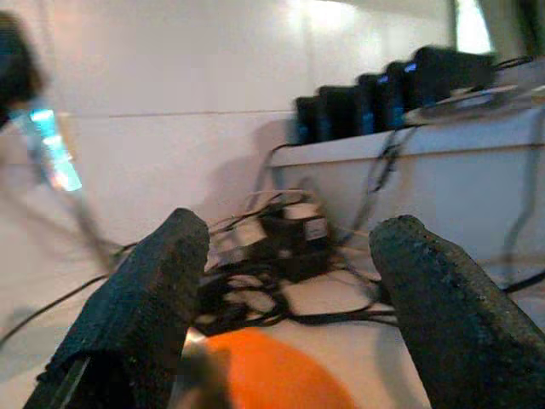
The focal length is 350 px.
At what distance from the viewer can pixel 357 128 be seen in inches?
25.68

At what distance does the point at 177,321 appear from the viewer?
0.253 feet

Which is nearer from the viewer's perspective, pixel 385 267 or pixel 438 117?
pixel 385 267

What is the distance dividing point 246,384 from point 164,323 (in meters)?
0.246

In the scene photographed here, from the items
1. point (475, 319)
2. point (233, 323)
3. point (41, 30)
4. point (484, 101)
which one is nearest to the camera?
point (475, 319)

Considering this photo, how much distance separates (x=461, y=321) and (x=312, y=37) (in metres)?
0.873

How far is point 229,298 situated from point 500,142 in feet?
1.239

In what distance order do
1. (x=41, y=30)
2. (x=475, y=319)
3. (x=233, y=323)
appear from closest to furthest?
(x=475, y=319), (x=233, y=323), (x=41, y=30)

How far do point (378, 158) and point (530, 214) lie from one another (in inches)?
8.09

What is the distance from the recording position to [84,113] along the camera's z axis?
607 millimetres

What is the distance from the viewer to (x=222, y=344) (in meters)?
0.307

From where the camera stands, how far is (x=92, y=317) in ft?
0.202

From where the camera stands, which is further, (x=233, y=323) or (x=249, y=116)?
(x=249, y=116)

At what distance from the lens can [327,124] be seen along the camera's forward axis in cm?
65.3

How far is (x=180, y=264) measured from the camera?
0.256 feet

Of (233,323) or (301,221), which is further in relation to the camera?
(301,221)

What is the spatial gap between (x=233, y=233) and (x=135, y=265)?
2.186 ft

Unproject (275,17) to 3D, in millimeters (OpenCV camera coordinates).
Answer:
(20, -427, 780)

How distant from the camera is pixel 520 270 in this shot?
0.348 meters

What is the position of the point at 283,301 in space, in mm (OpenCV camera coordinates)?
(23, 136, 472)

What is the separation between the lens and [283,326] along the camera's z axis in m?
0.446

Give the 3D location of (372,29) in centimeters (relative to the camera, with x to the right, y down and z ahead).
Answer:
(28.0, -45.9, 89.3)

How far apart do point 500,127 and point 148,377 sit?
0.404 metres
